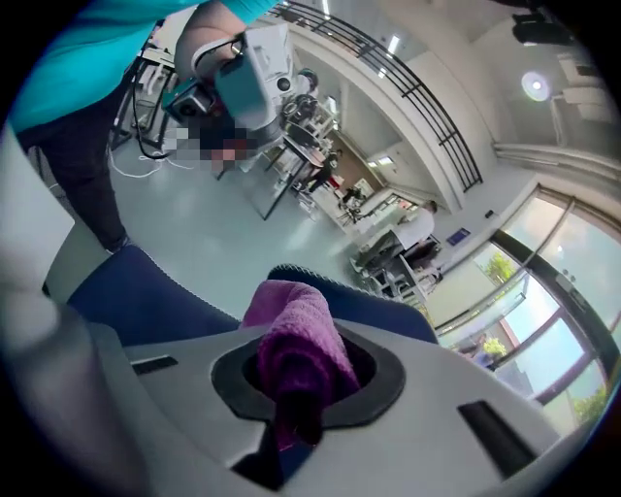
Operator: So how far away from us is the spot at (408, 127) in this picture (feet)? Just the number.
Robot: 7
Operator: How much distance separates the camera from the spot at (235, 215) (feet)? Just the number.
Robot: 4
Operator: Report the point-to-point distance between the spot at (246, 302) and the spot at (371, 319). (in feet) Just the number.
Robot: 3
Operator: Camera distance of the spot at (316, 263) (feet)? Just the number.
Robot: 6
